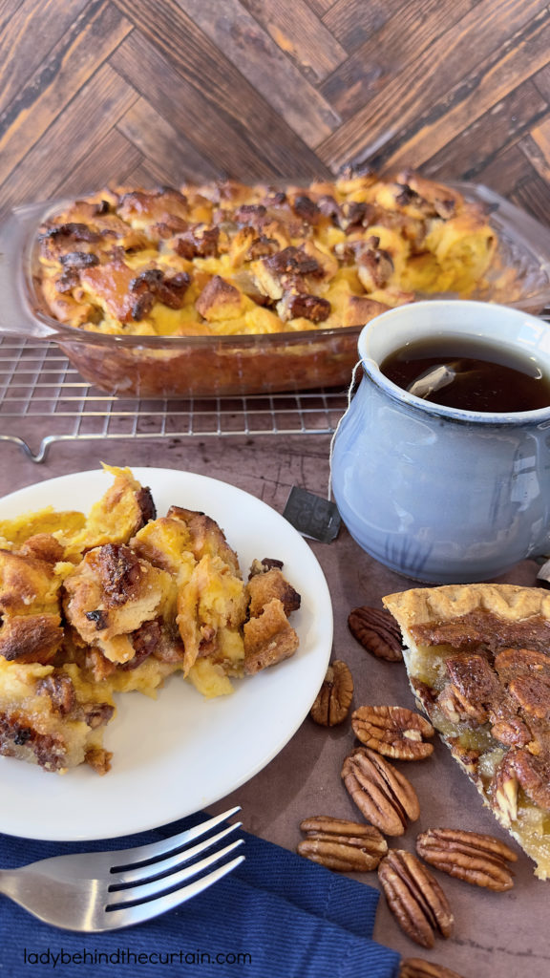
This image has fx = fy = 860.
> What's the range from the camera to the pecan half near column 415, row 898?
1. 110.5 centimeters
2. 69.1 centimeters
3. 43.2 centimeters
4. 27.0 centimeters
4. 27.0 centimeters
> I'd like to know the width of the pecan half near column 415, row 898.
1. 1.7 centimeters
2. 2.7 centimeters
1. 1.7 centimeters
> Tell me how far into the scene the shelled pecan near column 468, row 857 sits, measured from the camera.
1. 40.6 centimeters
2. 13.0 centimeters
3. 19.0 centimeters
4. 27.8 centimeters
4. 27.8 centimeters
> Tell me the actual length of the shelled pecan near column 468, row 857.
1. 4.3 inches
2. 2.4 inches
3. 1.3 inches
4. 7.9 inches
3. 1.3 inches
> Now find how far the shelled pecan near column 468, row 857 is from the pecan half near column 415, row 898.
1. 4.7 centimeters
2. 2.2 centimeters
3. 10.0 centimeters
2. 2.2 centimeters
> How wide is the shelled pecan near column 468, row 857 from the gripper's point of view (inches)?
0.6 inches.
